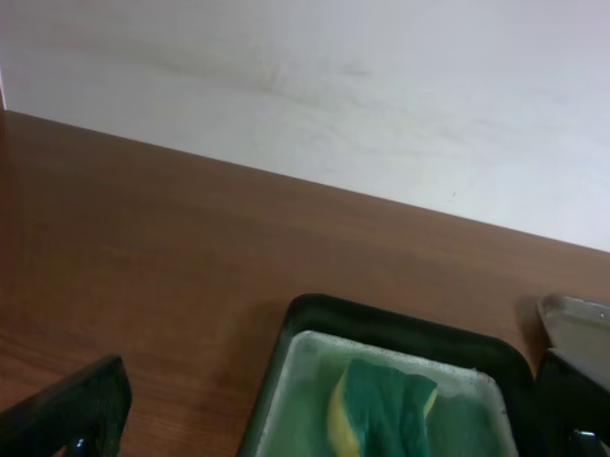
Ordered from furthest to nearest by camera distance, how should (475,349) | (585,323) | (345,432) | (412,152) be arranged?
(412,152) > (585,323) > (475,349) > (345,432)

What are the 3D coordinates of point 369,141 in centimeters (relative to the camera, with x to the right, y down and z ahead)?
(9.5, -12.7, 59.8)

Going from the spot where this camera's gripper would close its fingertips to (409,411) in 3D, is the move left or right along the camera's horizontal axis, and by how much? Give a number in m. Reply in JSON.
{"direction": "right", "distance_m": 0.060}

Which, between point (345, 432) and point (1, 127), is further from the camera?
point (1, 127)

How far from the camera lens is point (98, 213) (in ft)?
1.491

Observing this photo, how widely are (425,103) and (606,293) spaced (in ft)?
1.132

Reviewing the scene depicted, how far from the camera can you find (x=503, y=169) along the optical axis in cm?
57.9

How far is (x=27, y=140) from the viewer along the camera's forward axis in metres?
0.583

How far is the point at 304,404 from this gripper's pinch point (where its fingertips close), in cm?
20.6

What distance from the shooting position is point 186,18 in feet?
1.860

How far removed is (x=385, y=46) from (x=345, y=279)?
0.319m

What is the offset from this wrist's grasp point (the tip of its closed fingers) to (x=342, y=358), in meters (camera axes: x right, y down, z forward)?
(0.023, 0.068, 0.226)

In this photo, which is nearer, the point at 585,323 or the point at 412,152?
the point at 585,323

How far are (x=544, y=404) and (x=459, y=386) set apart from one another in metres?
0.253

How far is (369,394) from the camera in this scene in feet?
0.868

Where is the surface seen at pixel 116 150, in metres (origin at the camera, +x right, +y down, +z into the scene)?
(-0.267, -0.111, 0.608)

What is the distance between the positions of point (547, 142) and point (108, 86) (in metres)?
0.639

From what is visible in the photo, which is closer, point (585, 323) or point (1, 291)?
point (1, 291)

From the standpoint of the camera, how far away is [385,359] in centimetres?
32.4

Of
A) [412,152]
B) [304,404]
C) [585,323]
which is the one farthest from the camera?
[412,152]

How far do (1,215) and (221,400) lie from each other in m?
0.307

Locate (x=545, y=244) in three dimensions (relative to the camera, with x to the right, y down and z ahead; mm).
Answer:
(364, 24, 593)

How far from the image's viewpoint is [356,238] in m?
0.509

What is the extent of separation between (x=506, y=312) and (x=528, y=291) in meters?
0.070

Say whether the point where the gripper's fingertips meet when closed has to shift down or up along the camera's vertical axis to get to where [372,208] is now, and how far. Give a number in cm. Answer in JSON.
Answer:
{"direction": "up", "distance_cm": 6.3}

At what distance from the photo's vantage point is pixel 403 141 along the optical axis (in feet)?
1.929

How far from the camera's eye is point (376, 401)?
0.853ft
